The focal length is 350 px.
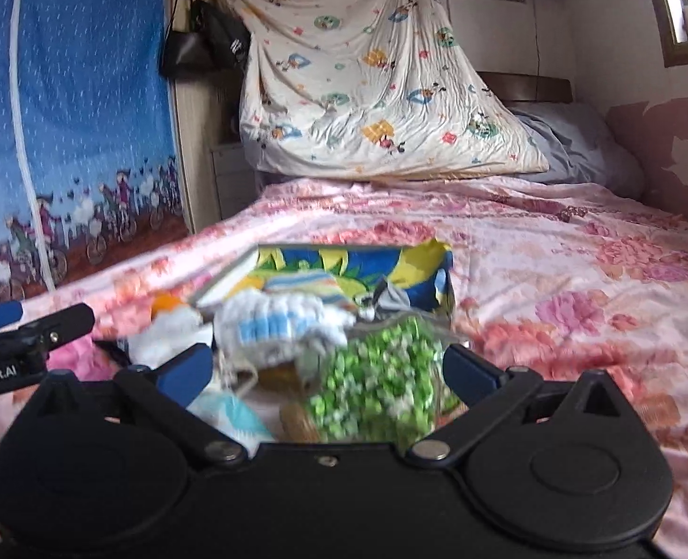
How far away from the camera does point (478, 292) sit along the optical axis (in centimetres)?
54.4

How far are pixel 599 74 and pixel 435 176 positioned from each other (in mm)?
1148

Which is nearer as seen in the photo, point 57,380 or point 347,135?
point 57,380

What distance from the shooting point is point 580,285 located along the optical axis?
1.676 feet

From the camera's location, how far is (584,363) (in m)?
0.351

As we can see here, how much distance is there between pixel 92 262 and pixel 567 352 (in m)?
1.307

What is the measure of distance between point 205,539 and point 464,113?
5.230ft

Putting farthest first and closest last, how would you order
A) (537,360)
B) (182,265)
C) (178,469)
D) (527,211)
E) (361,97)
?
(361,97), (527,211), (182,265), (537,360), (178,469)

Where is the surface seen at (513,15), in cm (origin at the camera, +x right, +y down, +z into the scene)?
(107.6, -161.5, 151.0)

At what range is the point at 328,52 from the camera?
4.679ft

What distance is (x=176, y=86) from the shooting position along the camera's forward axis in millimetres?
1291

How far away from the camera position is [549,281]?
544mm

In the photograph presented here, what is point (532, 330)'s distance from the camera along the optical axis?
422 mm

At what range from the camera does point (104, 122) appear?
0.959 m

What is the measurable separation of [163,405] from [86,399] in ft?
0.070

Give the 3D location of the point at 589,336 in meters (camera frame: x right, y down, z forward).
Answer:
(0.336, 0.082, 0.389)

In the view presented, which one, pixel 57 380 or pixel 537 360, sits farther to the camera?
pixel 537 360
